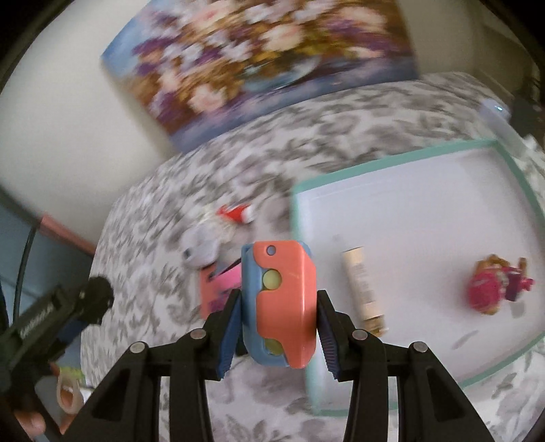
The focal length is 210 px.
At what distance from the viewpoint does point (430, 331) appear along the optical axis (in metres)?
0.14

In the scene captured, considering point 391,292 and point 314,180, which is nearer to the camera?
point 391,292

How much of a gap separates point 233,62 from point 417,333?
499 millimetres

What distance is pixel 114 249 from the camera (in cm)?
48.3

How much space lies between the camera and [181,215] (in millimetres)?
365

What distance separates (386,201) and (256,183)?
0.19 m

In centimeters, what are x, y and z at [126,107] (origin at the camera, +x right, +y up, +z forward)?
(-43.1, 38.0, 39.3)

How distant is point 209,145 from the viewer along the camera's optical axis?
0.44 meters

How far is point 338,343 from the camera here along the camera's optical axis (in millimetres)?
69

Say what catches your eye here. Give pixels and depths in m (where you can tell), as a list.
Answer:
- cream tube [362, 289]: 0.162 m
- small pink doll [493, 285]

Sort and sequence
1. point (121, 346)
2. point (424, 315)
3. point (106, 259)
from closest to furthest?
1. point (424, 315)
2. point (121, 346)
3. point (106, 259)

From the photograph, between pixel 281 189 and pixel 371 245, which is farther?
pixel 281 189

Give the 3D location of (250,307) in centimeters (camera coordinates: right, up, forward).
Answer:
(-1.3, -3.4, 10.2)

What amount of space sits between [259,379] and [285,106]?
1.526ft

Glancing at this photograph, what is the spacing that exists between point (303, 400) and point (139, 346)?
0.17m

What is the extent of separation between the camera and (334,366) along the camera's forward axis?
2.61 inches

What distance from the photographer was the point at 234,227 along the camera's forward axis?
0.29m

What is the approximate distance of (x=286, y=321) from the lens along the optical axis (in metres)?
0.10
